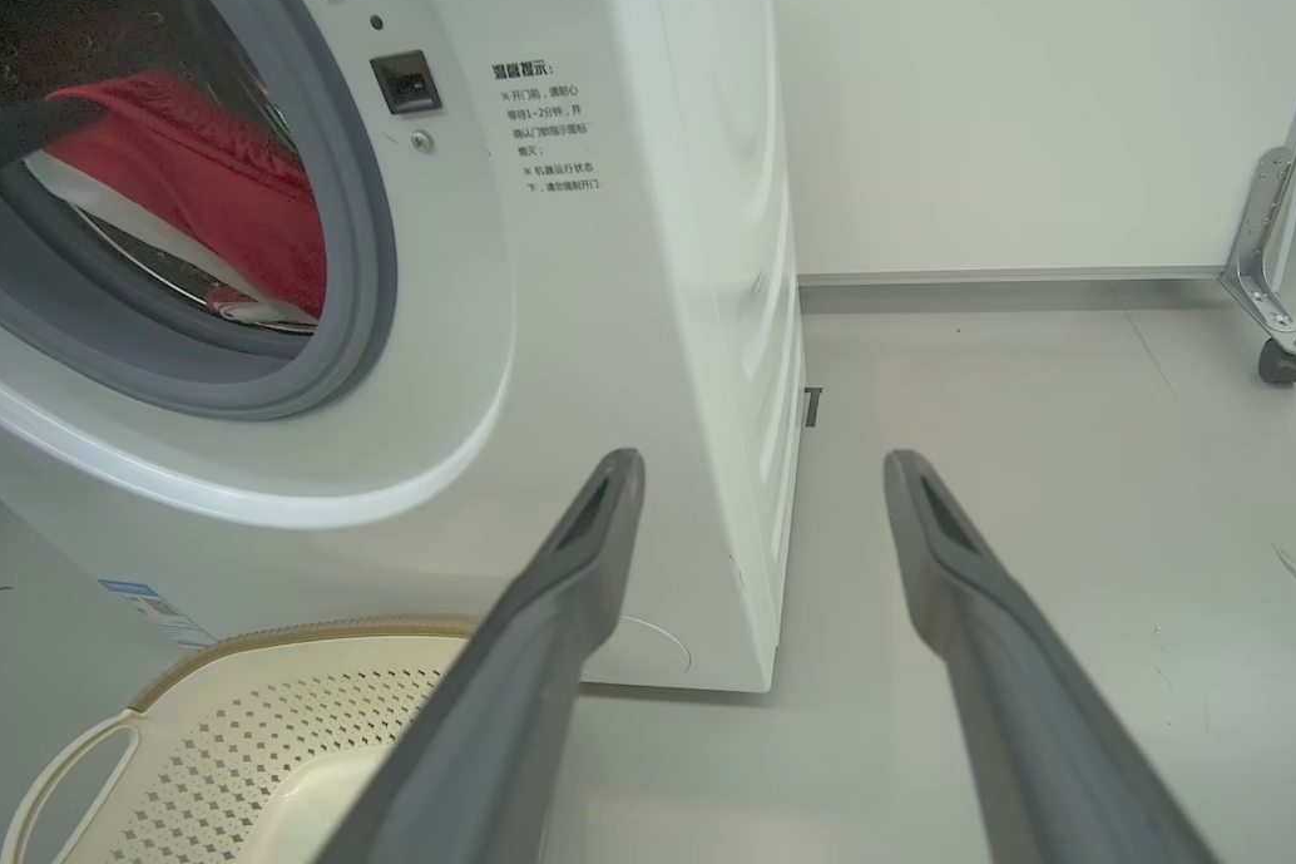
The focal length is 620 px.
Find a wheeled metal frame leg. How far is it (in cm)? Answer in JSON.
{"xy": [1294, 347], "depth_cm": 68.5}
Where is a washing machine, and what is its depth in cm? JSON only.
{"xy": [285, 467], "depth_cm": 39.5}
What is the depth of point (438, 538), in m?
0.395
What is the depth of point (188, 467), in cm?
40.8
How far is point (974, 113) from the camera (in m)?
0.707
